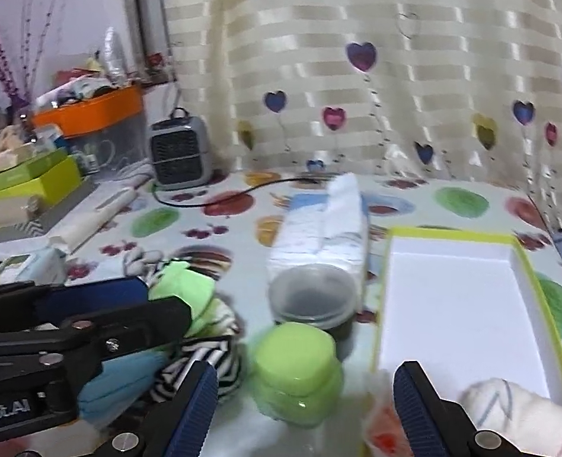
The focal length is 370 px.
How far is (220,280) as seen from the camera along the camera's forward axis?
40.2 cm

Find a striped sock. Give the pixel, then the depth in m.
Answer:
[227,360], 0.252 m

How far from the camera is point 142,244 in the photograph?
0.507 metres

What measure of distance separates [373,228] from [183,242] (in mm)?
255

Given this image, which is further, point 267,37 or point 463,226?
point 267,37

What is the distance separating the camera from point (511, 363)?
24.3cm

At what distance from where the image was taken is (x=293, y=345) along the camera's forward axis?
226mm

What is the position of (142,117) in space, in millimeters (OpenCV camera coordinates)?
(-374, -308, 912)

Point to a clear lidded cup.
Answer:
(314, 297)

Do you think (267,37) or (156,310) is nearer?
(156,310)

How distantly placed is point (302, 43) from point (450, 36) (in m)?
0.289

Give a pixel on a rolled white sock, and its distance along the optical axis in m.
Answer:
(521, 415), 0.158 m

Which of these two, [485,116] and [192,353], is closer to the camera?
[192,353]

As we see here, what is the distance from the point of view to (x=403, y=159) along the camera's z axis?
73.0cm

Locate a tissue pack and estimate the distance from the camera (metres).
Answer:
[323, 232], 0.318 metres

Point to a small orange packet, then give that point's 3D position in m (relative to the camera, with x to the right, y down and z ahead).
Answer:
(385,427), at (0.060, 0.114, 0.182)

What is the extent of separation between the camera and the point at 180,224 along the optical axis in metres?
0.548

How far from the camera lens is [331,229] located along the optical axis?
311mm

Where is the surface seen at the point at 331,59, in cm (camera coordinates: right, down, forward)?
(9.6, -34.6, 68.1)

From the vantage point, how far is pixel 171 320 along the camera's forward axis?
14.1 cm

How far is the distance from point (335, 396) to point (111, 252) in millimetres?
407

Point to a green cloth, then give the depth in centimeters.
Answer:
[184, 285], 32.1 centimeters

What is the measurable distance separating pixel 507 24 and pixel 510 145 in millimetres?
246
